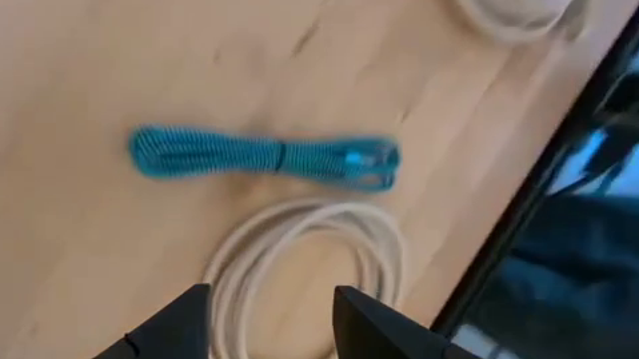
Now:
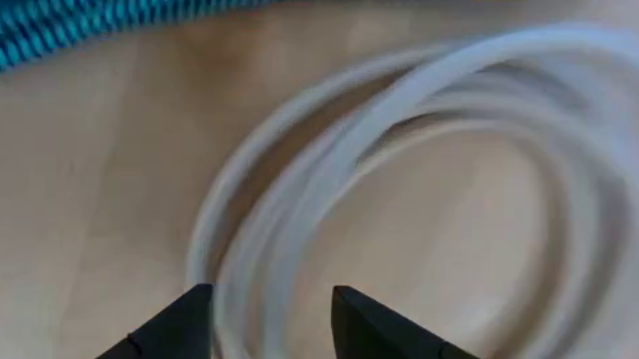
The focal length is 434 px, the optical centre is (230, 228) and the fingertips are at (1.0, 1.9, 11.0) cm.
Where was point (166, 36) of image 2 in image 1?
[226, 178]
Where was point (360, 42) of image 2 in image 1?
[293, 192]
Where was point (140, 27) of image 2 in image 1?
[221, 173]
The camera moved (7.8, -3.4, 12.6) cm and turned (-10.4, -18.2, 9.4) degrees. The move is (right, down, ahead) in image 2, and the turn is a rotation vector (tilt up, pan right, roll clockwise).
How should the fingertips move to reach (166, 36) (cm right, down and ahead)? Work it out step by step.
Match in image 1: (226, 178)
Lens distortion: small
Corrected for the turn = (226, 178) rotated by (10.4, 18.2, -9.4) degrees = (355, 80)
Parallax in x = 355 − 166 = 189 px
Pixels from centre = 355 − 230 = 125 px
Depth = (focal length × move right − pixels from centre × move ahead) ÷ parallax = (434 × 7.8 − 125 × 12.6) ÷ 189 = (3385.2 − 1575) ÷ 189 = 1810.2 ÷ 189 = 9.6 cm
Right of the camera = (x − centre x) × depth ÷ focal length = (166 − 230) × 9.6 ÷ 434 = -1.4 cm
Down from the camera = (y − centre y) × depth ÷ focal length = (36 − 228) × 9.6 ÷ 434 = -4.2 cm
From the fingertips = (right, down, depth) − fingertips = (-1.4, -4.2, 9.6) − (1.0, 1.9, 11.0) = (-2.4, -6.1, -1.4) cm
If I closed now, would that point be between the fingertips? no
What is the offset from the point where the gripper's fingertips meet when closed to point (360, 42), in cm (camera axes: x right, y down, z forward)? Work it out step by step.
Match in image 1: (293, 192)
Lens distortion: small
Corrected for the turn = (293, 192) rotated by (10.4, 18.2, -9.4) degrees = (436, 78)
Parallax in x = 436 − 360 = 76 px
Pixels from centre = 436 − 230 = 206 px
Depth = (focal length × move right − pixels from centre × move ahead) ÷ parallax = (434 × 7.8 − 206 × 12.6) ÷ 76 = (3385.2 − 2595.6) ÷ 76 = 789.6 ÷ 76 = 10.4 cm
Right of the camera = (x − centre x) × depth ÷ focal length = (360 − 230) × 10.4 ÷ 434 = 3.1 cm
Down from the camera = (y − centre y) × depth ÷ focal length = (42 − 228) × 10.4 ÷ 434 = -4.5 cm
From the fingertips = (right, down, depth) − fingertips = (3.1, -4.5, 10.4) − (1.0, 1.9, 11.0) = (2.1, -6.4, -0.6) cm
If I closed now, would that point be between the fingertips? no
